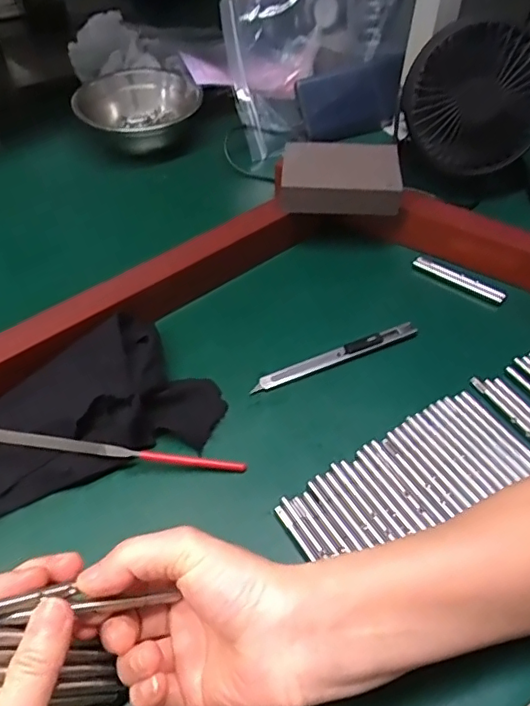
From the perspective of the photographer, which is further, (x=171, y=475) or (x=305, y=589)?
(x=171, y=475)

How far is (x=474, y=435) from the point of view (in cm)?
36.4

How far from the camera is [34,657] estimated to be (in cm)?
21.6

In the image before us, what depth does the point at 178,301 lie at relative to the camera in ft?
1.76

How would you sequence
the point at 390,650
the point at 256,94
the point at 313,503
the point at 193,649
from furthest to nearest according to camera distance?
the point at 256,94 → the point at 313,503 → the point at 193,649 → the point at 390,650

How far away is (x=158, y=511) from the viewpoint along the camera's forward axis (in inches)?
13.95

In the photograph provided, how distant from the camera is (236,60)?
57.0cm

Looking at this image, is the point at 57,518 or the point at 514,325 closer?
the point at 57,518

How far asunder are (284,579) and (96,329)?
0.23 metres

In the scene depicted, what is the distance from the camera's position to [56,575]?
24.3cm

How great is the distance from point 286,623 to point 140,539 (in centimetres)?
7.2

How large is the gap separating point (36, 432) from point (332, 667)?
0.22 metres

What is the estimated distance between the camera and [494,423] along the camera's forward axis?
0.37 m

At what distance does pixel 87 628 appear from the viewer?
0.818 ft

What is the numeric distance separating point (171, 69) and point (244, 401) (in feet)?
1.40

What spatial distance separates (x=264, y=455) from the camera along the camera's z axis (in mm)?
358

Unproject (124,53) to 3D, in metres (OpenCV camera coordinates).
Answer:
(-0.155, -0.331, 0.632)

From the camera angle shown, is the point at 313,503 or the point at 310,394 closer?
the point at 313,503

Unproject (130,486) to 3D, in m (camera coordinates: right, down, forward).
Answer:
(-0.085, 0.085, 0.355)

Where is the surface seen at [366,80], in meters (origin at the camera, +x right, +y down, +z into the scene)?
(0.110, -0.295, 0.610)

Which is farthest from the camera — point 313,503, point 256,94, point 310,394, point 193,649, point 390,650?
point 256,94

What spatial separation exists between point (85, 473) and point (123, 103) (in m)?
0.42

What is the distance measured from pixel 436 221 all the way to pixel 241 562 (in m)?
0.34
